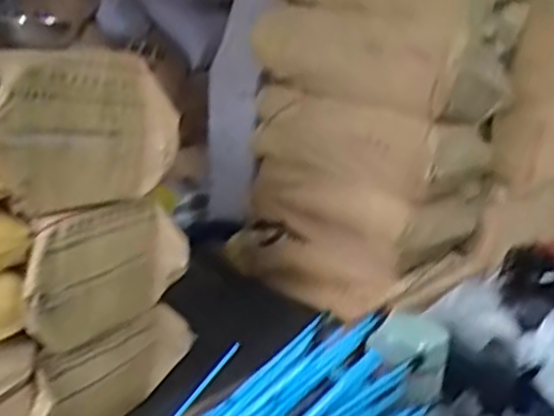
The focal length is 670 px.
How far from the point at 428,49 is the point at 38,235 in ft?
4.516

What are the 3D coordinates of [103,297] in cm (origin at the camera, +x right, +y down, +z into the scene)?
(-40.4, 20.8, 155.9)

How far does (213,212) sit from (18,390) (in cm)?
136.6

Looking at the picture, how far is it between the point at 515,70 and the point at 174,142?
139.3cm

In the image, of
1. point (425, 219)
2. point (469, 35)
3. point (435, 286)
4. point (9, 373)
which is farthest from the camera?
point (425, 219)

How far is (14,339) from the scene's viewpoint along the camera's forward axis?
1.406 m

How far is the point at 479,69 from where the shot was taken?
1.962 m

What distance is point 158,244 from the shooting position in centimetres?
161.5

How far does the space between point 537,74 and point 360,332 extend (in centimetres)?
211.5

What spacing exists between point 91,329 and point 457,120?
117.6 cm

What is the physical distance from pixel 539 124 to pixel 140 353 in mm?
1543

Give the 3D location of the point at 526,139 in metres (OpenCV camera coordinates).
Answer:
(0.858, -0.234, 2.331)

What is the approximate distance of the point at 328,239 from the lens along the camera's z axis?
224.4cm

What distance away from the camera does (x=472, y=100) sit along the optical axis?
1.990 metres

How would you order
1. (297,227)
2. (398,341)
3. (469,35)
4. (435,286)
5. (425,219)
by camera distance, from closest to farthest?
(398,341) < (435,286) < (469,35) < (425,219) < (297,227)

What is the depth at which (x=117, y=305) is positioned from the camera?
159.1 cm

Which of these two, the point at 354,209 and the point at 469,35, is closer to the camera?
the point at 469,35

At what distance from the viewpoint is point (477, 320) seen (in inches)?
25.08

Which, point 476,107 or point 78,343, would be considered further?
point 476,107

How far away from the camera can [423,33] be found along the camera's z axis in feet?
7.037

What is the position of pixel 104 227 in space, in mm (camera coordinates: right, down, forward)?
(-387, 44, 1502)

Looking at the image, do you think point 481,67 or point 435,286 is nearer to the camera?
point 435,286

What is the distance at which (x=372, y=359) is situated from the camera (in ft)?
1.541
